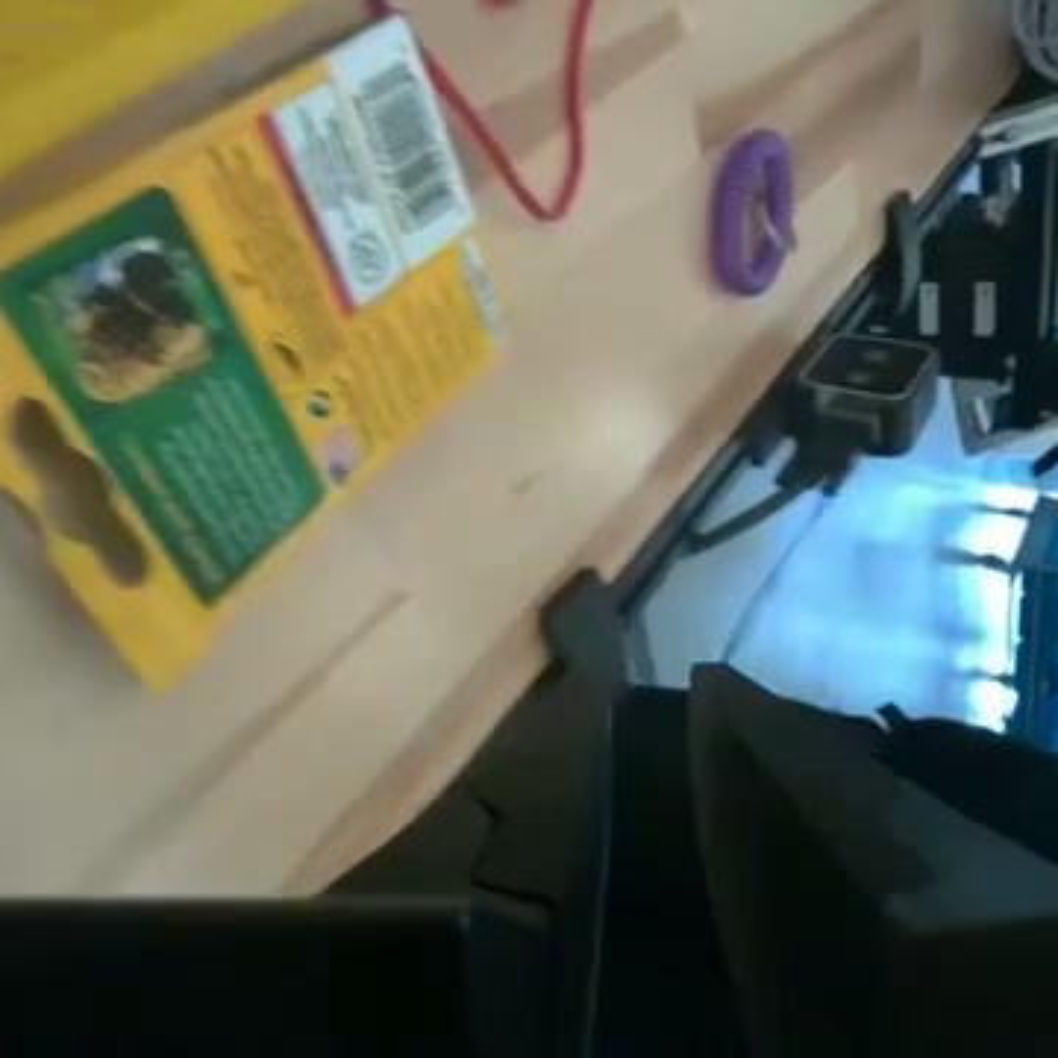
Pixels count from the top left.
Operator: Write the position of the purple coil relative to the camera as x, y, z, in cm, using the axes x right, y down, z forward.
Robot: (6.3, -10.8, 33.3)
